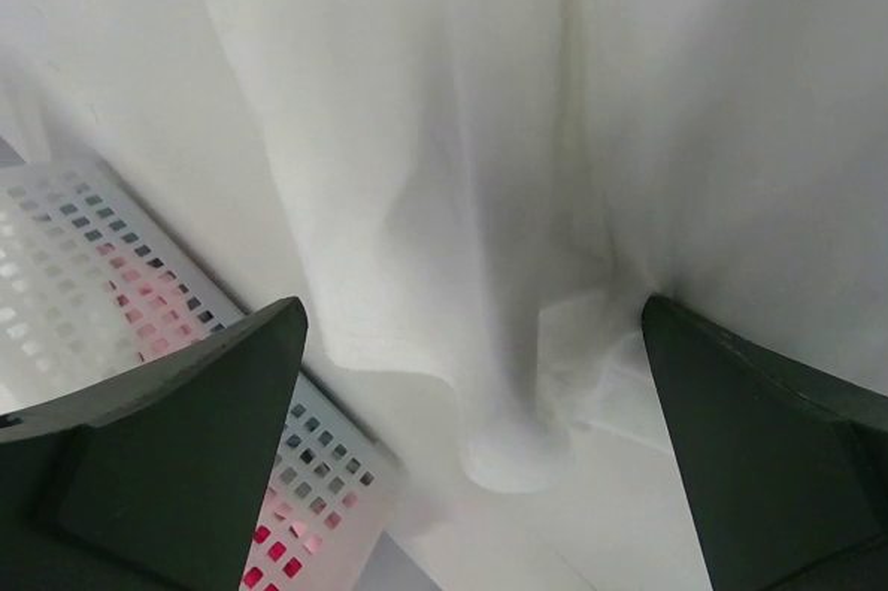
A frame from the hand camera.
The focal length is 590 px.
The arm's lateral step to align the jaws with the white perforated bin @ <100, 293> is 192 mm left.
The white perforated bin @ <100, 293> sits 295 mm from the camera.
